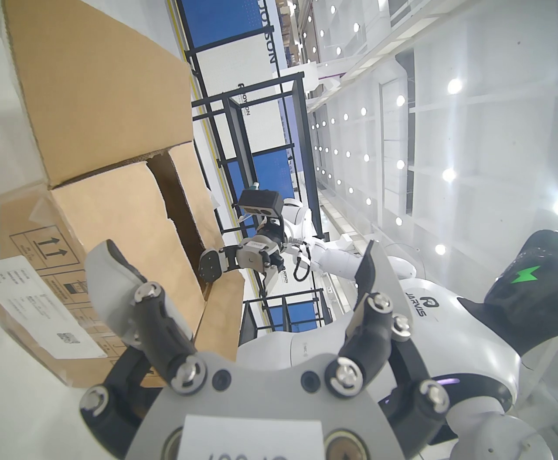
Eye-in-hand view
How much greater is the camera distance to the spot at pixel x=241, y=57 than to the box near x=109, y=109 in meters? Round it.
2.3
Which is farther away in this picture, the spot at pixel x=230, y=275 or the spot at pixel x=470, y=196?
spot at pixel x=470, y=196
Give the 3D distance separating the spot at pixel x=353, y=28 and the box near x=109, y=109. Measure in meters. Round it.
6.8
What's the range from the camera to the spot at pixel x=478, y=288 in meters? Round it.
3.8
Tell me the distance from the viewpoint to the spot at pixel x=353, y=28. Measure in meters. Round it.
4.6
From this vantage point, how far off is the spot at pixel x=274, y=236 in meters? Round it.
0.4
So how far away from us is the spot at pixel x=462, y=189 in this picture in meters? Round it.
4.1
If I drew a straight line from the spot at pixel x=470, y=196 to the spot at pixel x=274, y=236, how long would it be in meters? Round it.
5.5
